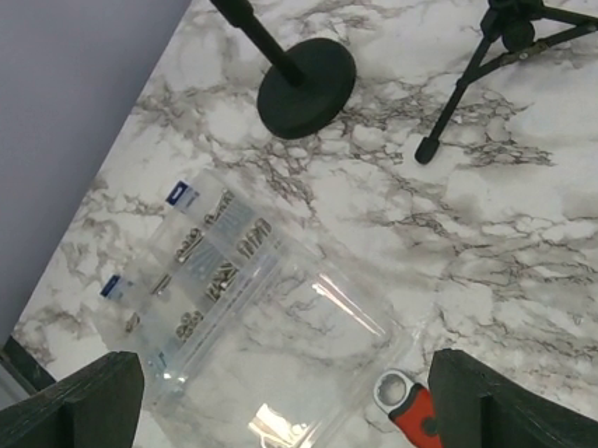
Relative to the end effector, the stand located at (514,7) falls on the right.
Relative to the end effector, the red-handled wrench located at (398,394) falls on the right.
Moving straight along its axis, the tool tip reaches the level of the red-handled wrench located at (398,394) after 11.8 centimeters.
The approach depth from the fingertips to the stand located at (514,7) is about 31.1 centimeters.
